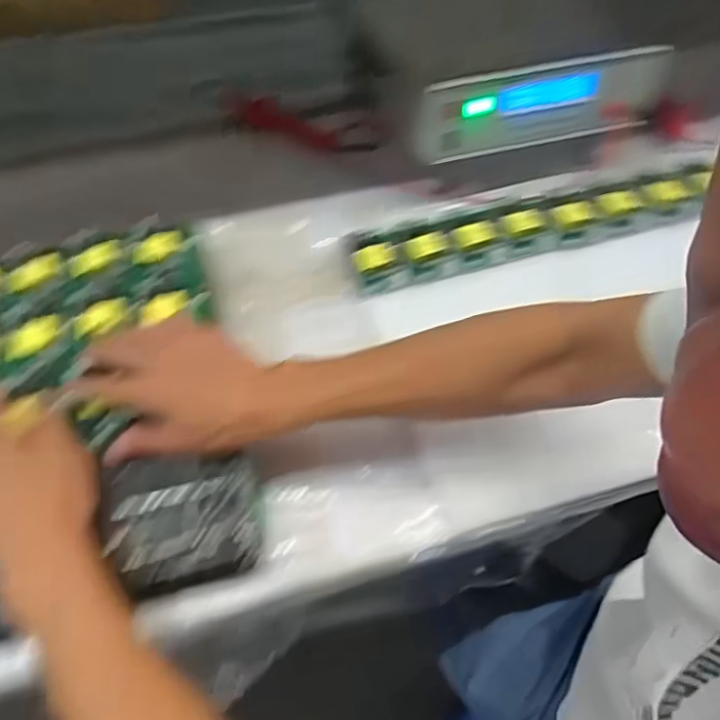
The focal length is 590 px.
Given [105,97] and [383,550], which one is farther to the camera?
[105,97]

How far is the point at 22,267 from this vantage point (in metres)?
0.57

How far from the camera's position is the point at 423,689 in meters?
1.10

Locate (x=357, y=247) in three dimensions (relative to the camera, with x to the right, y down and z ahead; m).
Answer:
(-0.003, -0.125, 0.647)

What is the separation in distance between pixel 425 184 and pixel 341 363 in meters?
0.38

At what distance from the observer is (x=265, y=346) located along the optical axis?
0.62 m

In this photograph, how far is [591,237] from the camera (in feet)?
2.12

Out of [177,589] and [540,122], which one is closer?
[177,589]

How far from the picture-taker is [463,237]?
2.089 feet

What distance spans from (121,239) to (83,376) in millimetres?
171

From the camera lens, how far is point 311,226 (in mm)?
703

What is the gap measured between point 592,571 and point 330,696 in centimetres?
64.2

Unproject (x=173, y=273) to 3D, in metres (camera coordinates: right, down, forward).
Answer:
(-0.187, -0.086, 0.585)

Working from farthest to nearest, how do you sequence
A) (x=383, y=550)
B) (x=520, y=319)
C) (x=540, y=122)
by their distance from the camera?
(x=540, y=122), (x=383, y=550), (x=520, y=319)

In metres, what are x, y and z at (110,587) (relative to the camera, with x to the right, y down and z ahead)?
(-0.171, 0.156, 0.402)

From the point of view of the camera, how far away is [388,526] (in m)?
0.49

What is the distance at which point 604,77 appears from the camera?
63.9 cm

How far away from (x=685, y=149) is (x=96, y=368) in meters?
0.72

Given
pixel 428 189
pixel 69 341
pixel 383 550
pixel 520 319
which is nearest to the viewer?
pixel 520 319

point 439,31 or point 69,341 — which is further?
point 439,31

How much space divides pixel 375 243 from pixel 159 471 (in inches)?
12.92

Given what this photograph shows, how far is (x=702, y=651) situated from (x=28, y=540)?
411 millimetres

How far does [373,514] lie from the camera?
1.608ft
